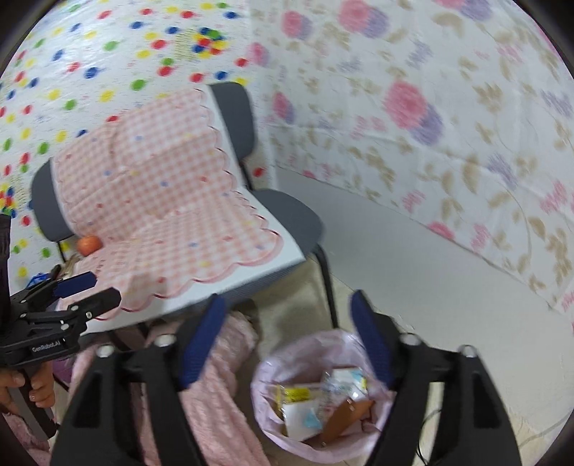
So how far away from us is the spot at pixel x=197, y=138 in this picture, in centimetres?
53.3 centimetres or so.
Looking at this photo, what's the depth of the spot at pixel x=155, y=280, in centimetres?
Roughly 33.2 centimetres from the viewpoint.
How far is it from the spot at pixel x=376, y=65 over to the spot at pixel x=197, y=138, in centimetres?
Around 50.1 centimetres.
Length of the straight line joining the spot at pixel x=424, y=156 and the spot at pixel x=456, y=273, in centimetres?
That's roughly 28.8 centimetres.
